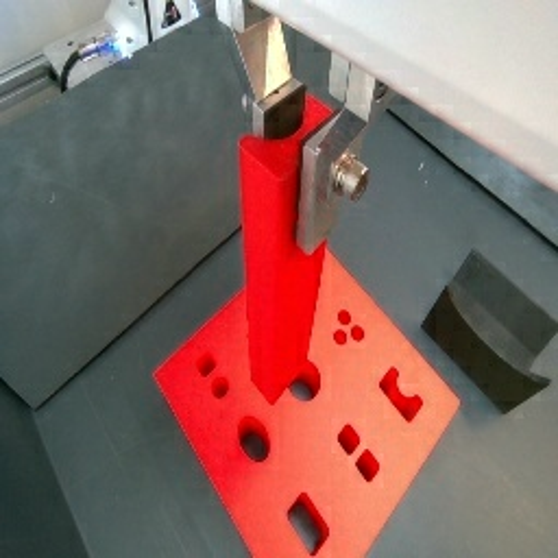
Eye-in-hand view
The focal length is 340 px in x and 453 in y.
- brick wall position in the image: Brick wall not found
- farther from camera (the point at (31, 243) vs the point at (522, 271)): The point at (522, 271)
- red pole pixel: (284, 273)
